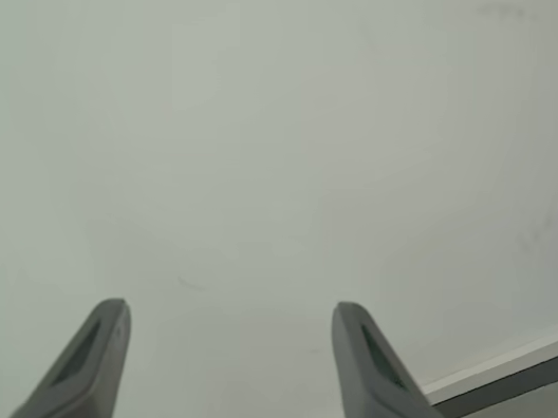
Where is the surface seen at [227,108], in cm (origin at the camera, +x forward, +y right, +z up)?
(50.1, -5.0, 9.5)

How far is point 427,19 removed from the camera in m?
0.465

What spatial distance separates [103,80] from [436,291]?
0.413 m

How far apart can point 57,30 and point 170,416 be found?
501 mm

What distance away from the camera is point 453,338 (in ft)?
1.995

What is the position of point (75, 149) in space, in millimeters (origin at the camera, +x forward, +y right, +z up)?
(521, -210, 60)

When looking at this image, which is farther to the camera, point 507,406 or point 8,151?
point 507,406

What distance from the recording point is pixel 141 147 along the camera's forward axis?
520 millimetres

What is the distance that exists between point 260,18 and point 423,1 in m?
0.138

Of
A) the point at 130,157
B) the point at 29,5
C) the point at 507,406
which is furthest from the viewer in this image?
the point at 507,406

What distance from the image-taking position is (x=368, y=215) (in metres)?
0.545

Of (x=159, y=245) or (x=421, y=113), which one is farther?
(x=159, y=245)

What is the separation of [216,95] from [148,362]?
1.163 feet

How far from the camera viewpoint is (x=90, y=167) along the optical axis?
0.530 metres

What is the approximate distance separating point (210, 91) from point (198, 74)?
19mm

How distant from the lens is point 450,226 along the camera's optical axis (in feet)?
1.794

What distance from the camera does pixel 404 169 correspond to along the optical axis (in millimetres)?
522

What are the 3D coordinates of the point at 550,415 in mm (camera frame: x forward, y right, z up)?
(578, 299, -230)

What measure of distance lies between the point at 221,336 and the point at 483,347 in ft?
1.011

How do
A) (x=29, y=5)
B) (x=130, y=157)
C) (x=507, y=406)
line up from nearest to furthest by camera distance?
(x=29, y=5) < (x=130, y=157) < (x=507, y=406)

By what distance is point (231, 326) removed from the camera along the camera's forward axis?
61.2 cm

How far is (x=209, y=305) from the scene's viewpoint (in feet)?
1.967
